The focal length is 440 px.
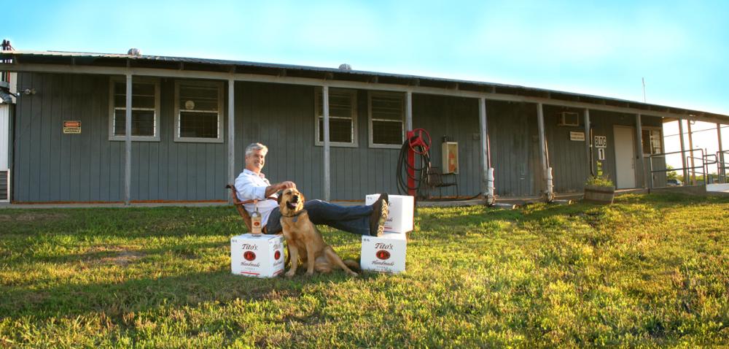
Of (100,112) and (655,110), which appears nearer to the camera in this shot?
(100,112)

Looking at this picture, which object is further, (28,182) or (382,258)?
(28,182)

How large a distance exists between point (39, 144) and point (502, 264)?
8.22m

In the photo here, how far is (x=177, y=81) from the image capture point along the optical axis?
27.7 ft

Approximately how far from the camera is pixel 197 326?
96.0 inches

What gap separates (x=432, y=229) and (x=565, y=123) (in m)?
7.25

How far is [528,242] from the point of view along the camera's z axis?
517cm

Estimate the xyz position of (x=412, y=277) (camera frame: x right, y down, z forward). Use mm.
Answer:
(384, 812, 3449)

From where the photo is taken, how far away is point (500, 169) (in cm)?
1068

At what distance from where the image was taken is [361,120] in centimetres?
950

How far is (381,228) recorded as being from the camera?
382cm

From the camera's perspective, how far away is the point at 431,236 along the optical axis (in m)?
5.48

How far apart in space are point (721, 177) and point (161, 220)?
1279 centimetres

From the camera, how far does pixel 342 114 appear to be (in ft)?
30.9

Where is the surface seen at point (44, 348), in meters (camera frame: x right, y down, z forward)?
(-1.59, 0.86, 2.16)

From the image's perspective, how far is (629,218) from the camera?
22.0 ft

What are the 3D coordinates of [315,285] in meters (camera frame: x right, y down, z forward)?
(-0.36, 0.82, 3.22)

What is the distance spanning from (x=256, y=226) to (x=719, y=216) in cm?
685

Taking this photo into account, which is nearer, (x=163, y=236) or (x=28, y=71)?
(x=163, y=236)

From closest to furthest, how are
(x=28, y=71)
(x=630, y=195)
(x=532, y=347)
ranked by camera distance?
(x=532, y=347), (x=28, y=71), (x=630, y=195)

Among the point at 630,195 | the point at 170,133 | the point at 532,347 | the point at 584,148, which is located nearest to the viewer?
the point at 532,347

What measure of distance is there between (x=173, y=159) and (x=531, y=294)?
23.8 ft

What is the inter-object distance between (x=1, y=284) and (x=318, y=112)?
6.54 meters
